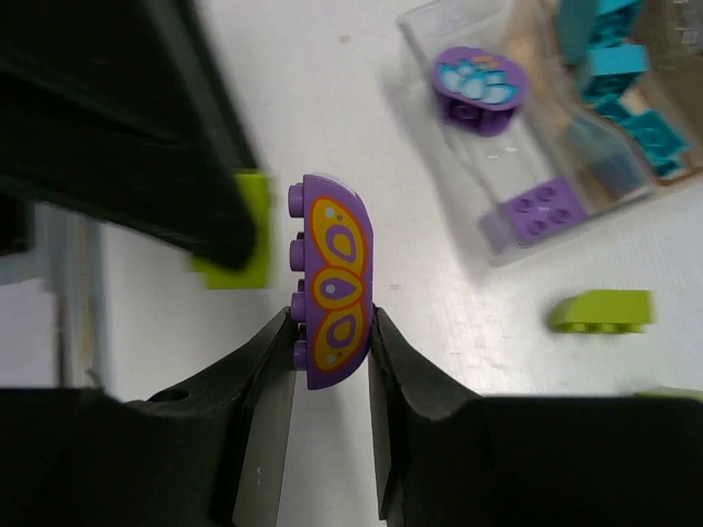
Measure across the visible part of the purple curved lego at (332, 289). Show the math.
True size ≈ 6.0 cm
Edges: (329, 178), (335, 384)
Size in the image = √((335 − 329)² + (384 − 178)²) = 206 px
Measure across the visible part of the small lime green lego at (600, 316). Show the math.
True size ≈ 2.5 cm
Edges: (600, 290), (600, 333)
Size in the image = 333 − 290 = 43 px
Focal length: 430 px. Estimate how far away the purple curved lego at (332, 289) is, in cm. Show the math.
Depth = focal length × true size ÷ size in the image = 430 × 6.0 ÷ 206 = 12.5 cm
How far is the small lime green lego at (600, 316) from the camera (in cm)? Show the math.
Depth = focal length × true size ÷ size in the image = 430 × 2.5 ÷ 43 = 25.0 cm
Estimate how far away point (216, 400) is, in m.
0.07
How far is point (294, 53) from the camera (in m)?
0.34
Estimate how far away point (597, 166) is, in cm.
26.6
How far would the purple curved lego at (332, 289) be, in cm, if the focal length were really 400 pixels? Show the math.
Depth = focal length × true size ÷ size in the image = 400 × 6.0 ÷ 206 = 11.7 cm
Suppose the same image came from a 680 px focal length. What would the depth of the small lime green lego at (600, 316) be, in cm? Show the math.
Depth = focal length × true size ÷ size in the image = 680 × 2.5 ÷ 43 = 39.5 cm
